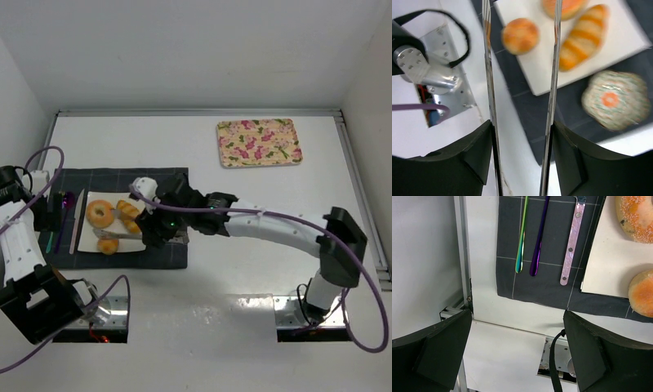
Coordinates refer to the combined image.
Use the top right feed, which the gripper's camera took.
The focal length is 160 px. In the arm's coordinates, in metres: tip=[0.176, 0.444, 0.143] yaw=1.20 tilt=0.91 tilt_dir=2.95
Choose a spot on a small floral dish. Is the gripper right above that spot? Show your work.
Small floral dish: at (612, 100)
Going straight down, the gripper lands at: (542, 113)
Gap right in the image ≈ 0.127 m
Gap up in the image ≈ 0.025 m
Image right, in the arm's axes = (cos(yaw), sin(yaw)) = (cos(1.20), sin(1.20)) = (0.362, 0.932)
Image up, in the arm's axes = (-sin(yaw), cos(yaw)) = (-0.932, 0.362)
Move = gap right × image right + gap up × image up = 0.127 × (0.362, 0.932) + 0.025 × (-0.932, 0.362) = (0.023, 0.127) m
New position = tip + move = (0.176, 0.444) + (0.023, 0.127) = (0.199, 0.571) m
Distance to move = √(0.023² + 0.127²) = 0.129 m
Lined up (within 0.02 m)? 0.129 ≥ 0.02, so no
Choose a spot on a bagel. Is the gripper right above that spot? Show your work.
Bagel: at (563, 6)
Going straight down, the gripper lands at: (542, 113)
Gap right in the image ≈ 0.042 m
Gap up in the image ≈ 0.186 m
Image right, in the arm's axes = (cos(yaw), sin(yaw)) = (cos(1.20), sin(1.20)) = (0.362, 0.932)
Image up, in the arm's axes = (-sin(yaw), cos(yaw)) = (-0.932, 0.362)
Move = gap right × image right + gap up × image up = 0.042 × (0.362, 0.932) + 0.186 × (-0.932, 0.362) = (-0.158, 0.106) m
New position = tip + move = (0.176, 0.444) + (-0.158, 0.106) = (0.018, 0.550) m
Distance to move = √((-0.158)² + 0.106²) = 0.190 m
Lined up (within 0.02 m)? 0.190 ≥ 0.02, so no
